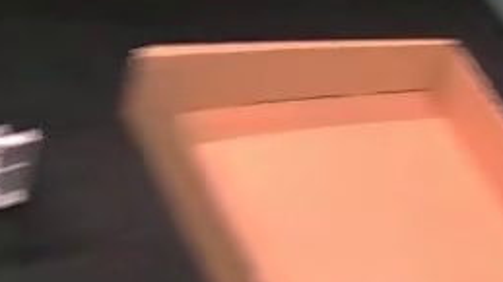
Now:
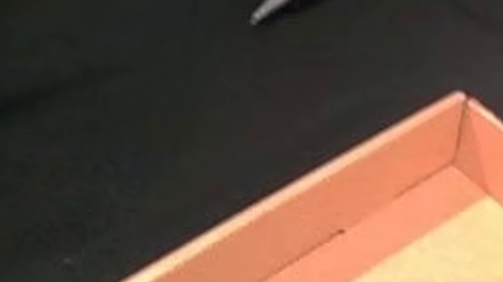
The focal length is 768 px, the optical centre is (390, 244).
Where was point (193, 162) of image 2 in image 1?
[254, 15]
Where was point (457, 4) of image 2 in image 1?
[450, 3]
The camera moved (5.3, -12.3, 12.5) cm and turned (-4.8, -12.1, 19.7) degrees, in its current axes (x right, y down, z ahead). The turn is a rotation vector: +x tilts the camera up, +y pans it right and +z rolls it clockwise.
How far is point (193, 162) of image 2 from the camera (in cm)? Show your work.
Same point in image 1: (254, 15)
Lens distortion: small
Corrected for the turn = (254, 15) rotated by (4.8, 12.1, -19.7) degrees = (333, -17)
Parallax in y = -17 − 162 = -179 px
Pixels from centre = -17 − 244 = -261 px
Depth = (focal length × move down − pixels from centre × move ahead) / parallax = (768 × (-12.3) − (-261) × 12.5) / (-179) = (-9446.4 − (-3262.5)) / (-179) = -6183.9 / (-179) = 34.5 cm
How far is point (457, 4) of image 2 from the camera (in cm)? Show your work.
Same point in image 1: (450, 3)
Lens distortion: small
Corrected for the turn = (450, 3) rotated by (4.8, 12.1, -19.7) degrees = (516, -112)
Parallax in y = -112 − 4 = -116 px
Pixels from centre = -112 − 244 = -356 px
Depth = (focal length × move down − pixels from centre × move ahead) / parallax = (768 × (-12.3) − (-356) × 12.5) / (-116) = (-9446.4 − (-4450)) / (-116) = -4996.4 / (-116) = 43.1 cm
